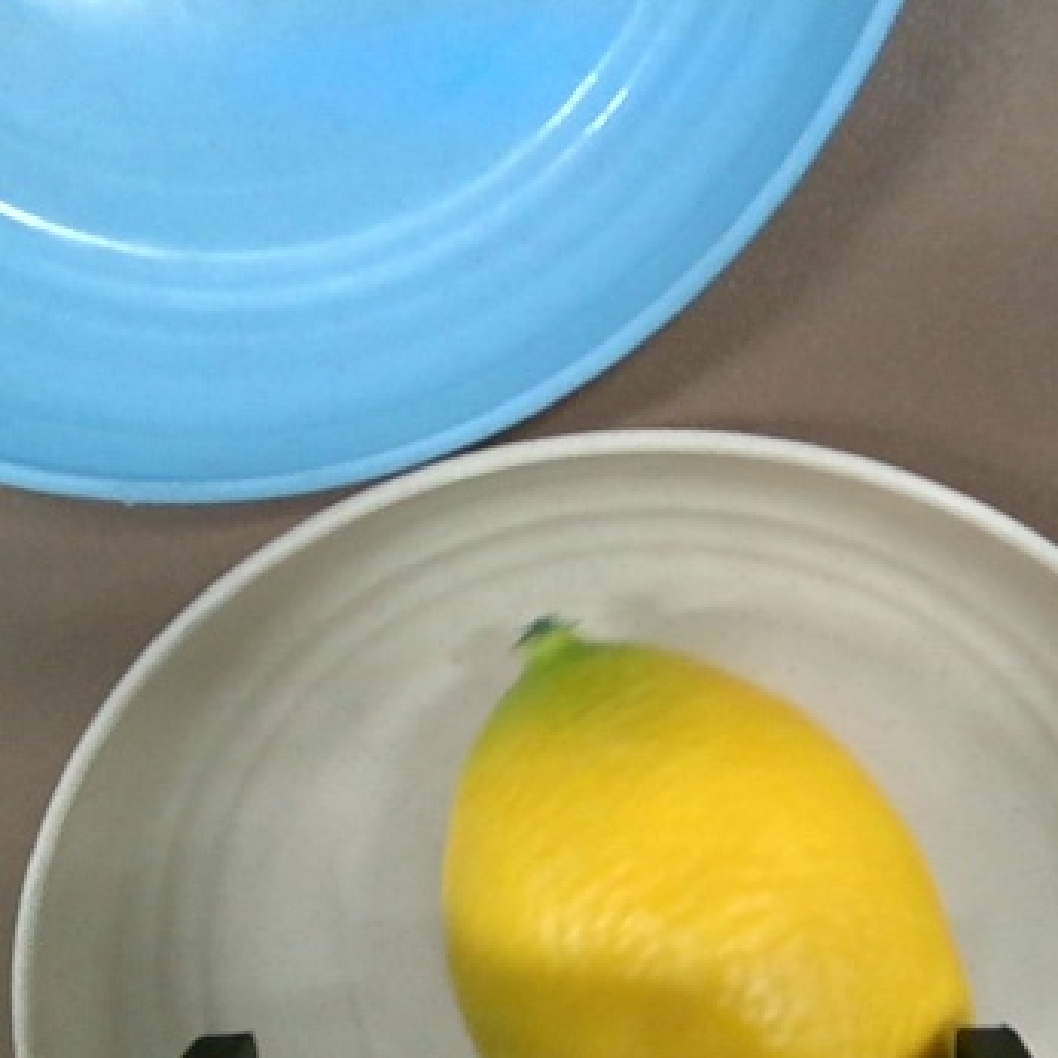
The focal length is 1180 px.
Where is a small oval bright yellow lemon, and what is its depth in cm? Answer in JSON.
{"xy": [699, 946], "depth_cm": 13.9}
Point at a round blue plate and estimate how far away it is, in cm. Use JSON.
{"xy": [288, 157], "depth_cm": 15.8}
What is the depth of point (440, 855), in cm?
18.3
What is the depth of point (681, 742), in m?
0.153
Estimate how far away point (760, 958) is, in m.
0.139
